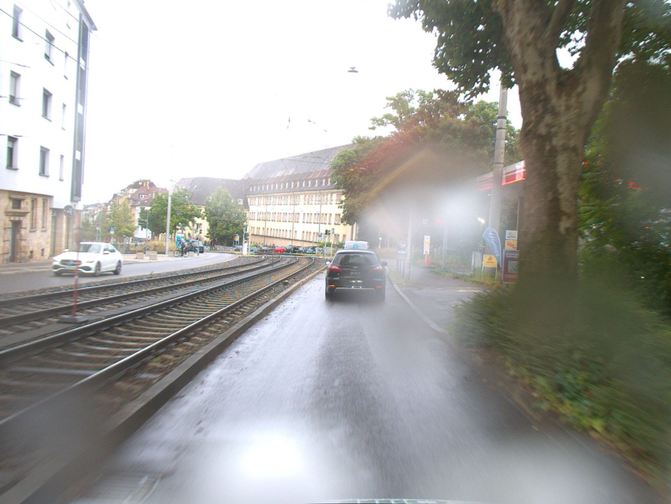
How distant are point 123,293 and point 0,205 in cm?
1660

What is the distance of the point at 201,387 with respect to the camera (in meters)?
7.29

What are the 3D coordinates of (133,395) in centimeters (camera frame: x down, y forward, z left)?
(140, 702, 206)

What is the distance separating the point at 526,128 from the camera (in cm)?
909

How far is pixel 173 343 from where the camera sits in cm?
1034

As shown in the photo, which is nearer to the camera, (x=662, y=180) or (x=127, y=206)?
(x=662, y=180)

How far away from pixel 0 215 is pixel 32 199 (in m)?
3.71

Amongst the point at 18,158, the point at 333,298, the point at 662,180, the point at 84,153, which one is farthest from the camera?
the point at 84,153

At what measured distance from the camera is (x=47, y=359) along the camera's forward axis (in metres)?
8.88

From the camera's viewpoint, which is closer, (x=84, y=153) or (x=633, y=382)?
(x=633, y=382)

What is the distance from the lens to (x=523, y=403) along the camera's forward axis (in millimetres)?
6618

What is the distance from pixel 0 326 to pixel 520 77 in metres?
9.19

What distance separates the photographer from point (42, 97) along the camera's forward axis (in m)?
37.4

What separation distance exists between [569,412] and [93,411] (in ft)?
14.1

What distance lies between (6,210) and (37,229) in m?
4.34

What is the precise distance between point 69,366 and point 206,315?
6.64 m

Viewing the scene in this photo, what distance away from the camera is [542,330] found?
6886 millimetres

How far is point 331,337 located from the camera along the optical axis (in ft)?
38.0

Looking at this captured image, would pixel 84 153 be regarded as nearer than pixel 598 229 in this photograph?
No

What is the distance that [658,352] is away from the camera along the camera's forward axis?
5.42 metres

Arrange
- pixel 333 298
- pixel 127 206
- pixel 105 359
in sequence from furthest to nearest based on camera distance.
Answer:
1. pixel 127 206
2. pixel 333 298
3. pixel 105 359

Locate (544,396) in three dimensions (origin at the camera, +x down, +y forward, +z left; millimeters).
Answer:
(1304, 6381, -1990)

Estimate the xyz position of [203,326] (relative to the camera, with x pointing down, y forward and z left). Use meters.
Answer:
(1.30, 12.53, 2.42)
